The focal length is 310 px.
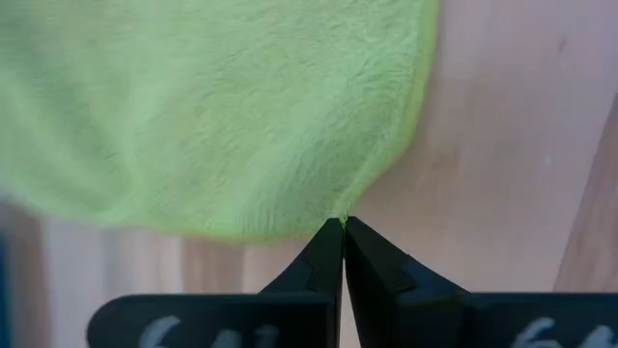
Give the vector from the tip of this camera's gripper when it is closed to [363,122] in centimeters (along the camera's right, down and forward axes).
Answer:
(1.1, -4.1, 1.7)

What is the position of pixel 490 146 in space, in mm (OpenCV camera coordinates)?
(69, -12, 120)

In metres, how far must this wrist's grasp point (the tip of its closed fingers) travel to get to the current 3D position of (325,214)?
0.029

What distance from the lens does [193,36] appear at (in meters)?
0.134

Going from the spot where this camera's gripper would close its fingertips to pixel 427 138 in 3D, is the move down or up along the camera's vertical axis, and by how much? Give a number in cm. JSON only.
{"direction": "up", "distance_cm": 3.5}

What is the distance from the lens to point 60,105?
157mm

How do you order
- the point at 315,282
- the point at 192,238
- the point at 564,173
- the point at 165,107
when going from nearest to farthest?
1. the point at 315,282
2. the point at 564,173
3. the point at 165,107
4. the point at 192,238

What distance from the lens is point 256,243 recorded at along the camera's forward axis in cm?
15.3

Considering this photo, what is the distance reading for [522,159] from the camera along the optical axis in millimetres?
118

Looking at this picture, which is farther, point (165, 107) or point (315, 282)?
point (165, 107)

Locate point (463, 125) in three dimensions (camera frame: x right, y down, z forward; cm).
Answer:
(5.9, -2.0, 12.1)

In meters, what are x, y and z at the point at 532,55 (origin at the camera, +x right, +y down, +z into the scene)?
(0.079, -0.044, 0.111)

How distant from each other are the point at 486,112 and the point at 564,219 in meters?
0.051

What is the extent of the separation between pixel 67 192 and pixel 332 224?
15.4cm

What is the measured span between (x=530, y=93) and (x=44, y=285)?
0.281 m

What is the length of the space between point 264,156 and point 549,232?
119 millimetres

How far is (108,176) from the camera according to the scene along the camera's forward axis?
0.518ft

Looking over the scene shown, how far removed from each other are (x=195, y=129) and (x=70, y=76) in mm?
73

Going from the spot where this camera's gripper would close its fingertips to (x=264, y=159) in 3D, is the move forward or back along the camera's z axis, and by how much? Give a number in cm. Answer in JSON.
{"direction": "forward", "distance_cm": 2.9}

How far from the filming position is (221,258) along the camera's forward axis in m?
0.161

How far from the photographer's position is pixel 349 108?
0.126m

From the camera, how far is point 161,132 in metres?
0.145

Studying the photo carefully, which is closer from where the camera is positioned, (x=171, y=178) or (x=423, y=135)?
(x=423, y=135)

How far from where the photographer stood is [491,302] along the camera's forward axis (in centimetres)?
3.4

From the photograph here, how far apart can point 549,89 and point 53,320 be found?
0.295m

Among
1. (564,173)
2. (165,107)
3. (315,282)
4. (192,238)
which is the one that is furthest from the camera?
(192,238)
